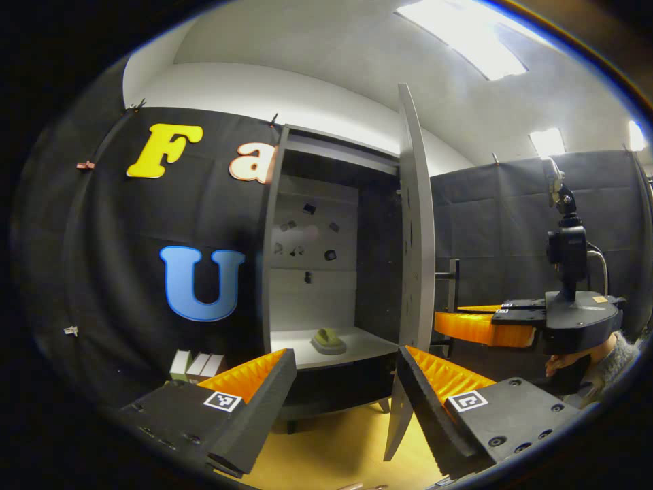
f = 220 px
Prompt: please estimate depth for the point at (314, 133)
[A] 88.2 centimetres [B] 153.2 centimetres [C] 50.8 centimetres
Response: [C] 50.8 centimetres

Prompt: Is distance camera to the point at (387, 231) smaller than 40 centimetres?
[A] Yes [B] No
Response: [B] No

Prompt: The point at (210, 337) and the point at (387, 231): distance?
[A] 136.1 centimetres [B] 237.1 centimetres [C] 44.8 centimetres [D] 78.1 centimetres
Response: [D] 78.1 centimetres

